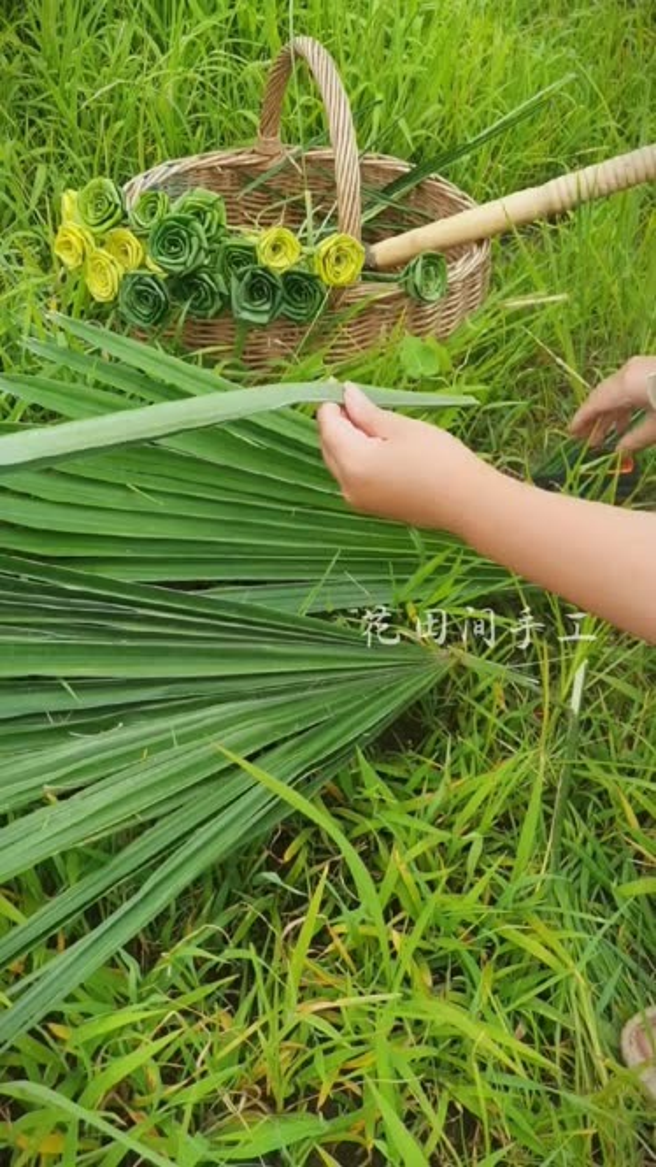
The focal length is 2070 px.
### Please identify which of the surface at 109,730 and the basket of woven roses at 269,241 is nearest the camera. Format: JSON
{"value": "surface at 109,730"}

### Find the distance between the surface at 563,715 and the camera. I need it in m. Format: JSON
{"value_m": 1.77}

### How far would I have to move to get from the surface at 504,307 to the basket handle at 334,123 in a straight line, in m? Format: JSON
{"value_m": 0.25}

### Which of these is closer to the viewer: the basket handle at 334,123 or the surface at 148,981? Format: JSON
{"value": "surface at 148,981"}

